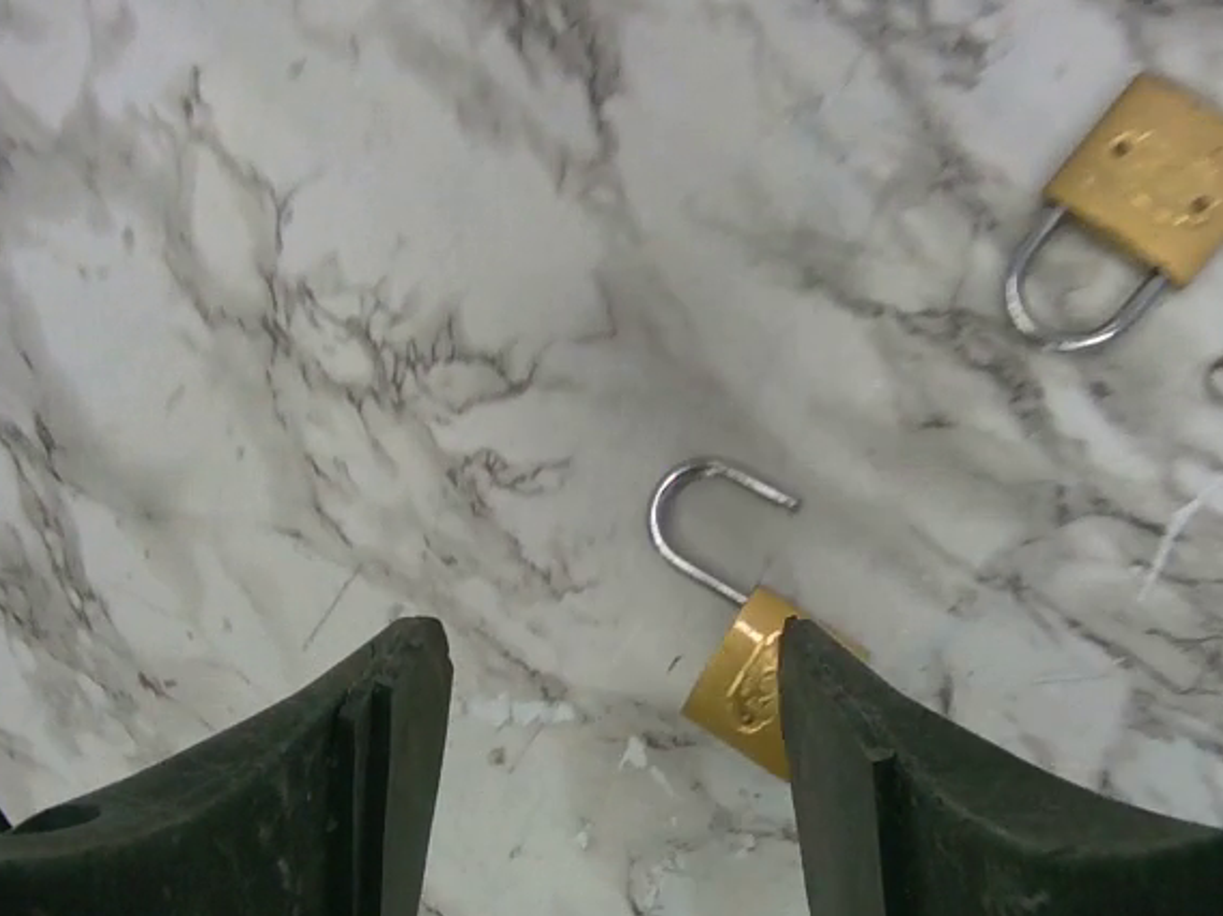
The span of the brass padlock near 1166,177 from edge to edge is 4 cm.
